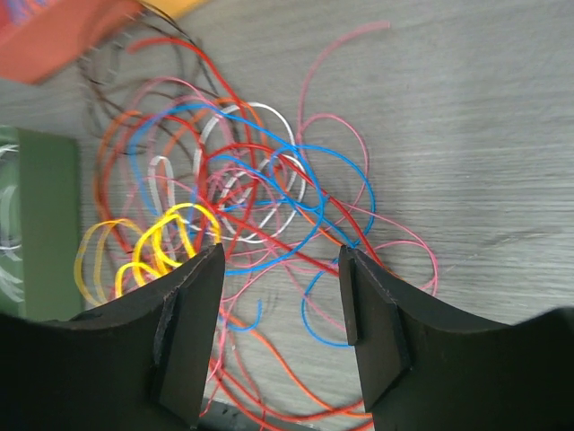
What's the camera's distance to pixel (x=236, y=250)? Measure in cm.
27.7 cm from the camera.
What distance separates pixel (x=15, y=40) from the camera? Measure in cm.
30.1 cm or so.
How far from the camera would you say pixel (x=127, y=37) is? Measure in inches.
Close to 12.5 in.
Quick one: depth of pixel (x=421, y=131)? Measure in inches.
About 8.8 in.
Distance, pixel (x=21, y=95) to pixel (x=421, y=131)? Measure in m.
Estimated: 0.421 m.
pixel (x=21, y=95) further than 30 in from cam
nope
